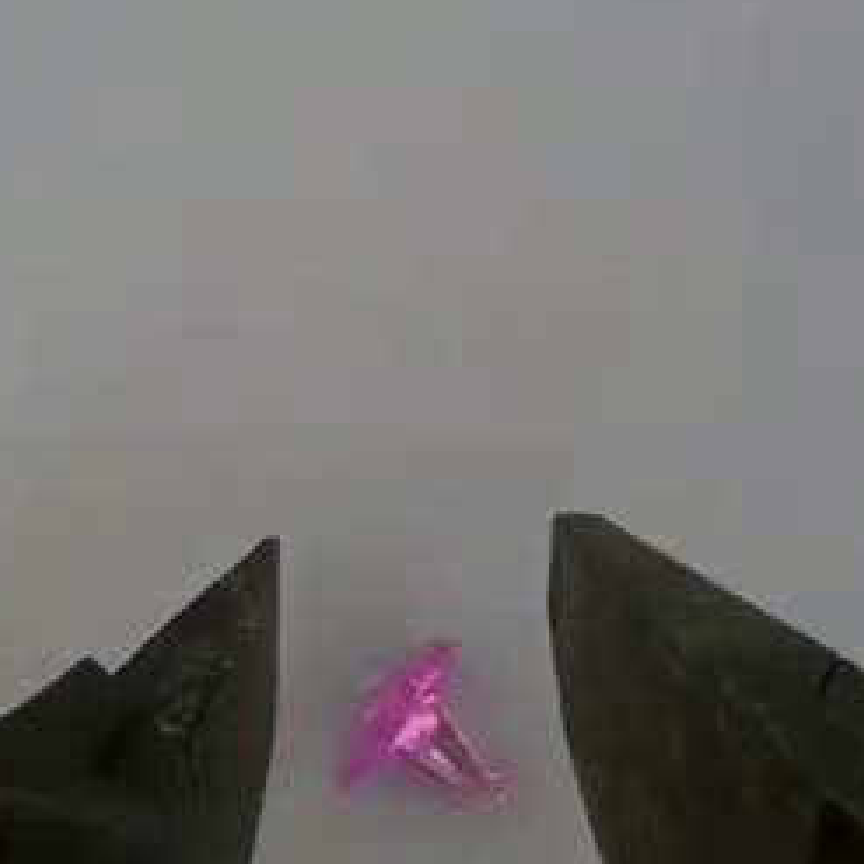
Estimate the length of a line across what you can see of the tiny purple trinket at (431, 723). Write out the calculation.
True size: about 1.8 cm
Edges: (423, 773), (445, 642)
Size in the image = sqrt((445 - 423)^2 + (773 - 642)^2) = 133 px
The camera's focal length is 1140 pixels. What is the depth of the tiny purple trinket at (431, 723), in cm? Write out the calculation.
Depth = focal length * true size / size in the image = 1140 * 1.8 / 133 = 15.4 cm
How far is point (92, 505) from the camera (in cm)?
16.1
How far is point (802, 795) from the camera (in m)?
0.066
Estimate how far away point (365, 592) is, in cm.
15.8
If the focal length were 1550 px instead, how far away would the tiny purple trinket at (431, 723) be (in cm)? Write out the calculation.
Depth = focal length * true size / size in the image = 1550 * 1.8 / 133 = 21.0 cm
